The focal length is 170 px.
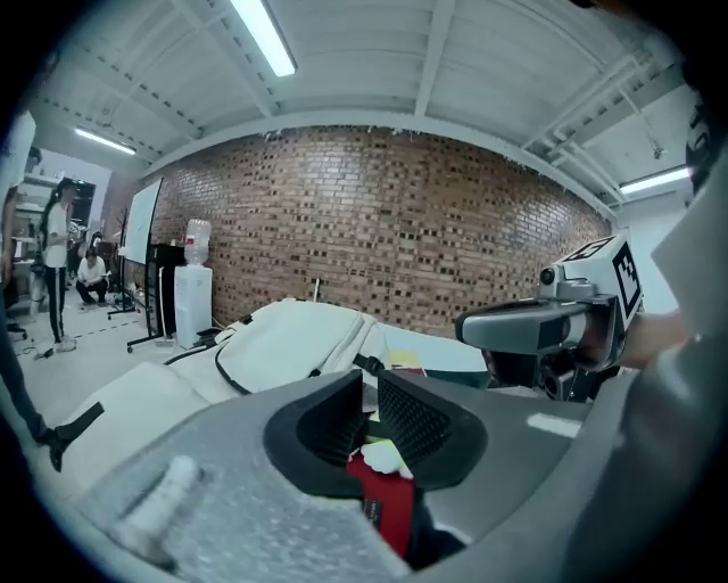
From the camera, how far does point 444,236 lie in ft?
4.440

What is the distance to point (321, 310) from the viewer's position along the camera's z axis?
16.20 inches

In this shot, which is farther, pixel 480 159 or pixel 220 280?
pixel 220 280

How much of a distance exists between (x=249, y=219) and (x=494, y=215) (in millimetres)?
2333

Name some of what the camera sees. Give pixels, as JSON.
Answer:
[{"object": "red cloth", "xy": [385, 500]}]

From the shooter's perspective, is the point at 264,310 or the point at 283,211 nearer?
the point at 264,310

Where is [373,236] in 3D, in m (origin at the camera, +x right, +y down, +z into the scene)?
(0.064, -0.421, 1.390)

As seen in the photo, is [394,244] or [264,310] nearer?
[264,310]

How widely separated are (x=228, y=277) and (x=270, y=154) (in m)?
1.353

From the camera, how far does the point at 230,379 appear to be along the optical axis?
0.234 m

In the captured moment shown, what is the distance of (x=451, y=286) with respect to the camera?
54.47 inches

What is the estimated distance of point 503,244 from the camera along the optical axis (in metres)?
1.320

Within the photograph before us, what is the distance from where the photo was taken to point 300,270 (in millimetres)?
1449

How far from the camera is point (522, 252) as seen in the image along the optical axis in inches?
51.56

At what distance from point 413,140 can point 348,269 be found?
137.0cm

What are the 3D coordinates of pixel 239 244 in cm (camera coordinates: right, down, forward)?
(-126.4, -42.7, 146.5)

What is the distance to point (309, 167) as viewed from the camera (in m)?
1.369

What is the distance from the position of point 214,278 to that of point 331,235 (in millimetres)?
1409
